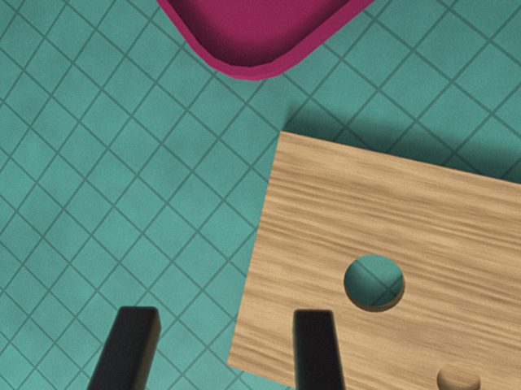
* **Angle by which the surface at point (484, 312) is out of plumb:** 90°
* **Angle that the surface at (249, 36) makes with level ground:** 0°
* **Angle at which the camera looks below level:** 76°
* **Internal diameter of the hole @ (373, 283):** 3.0 cm
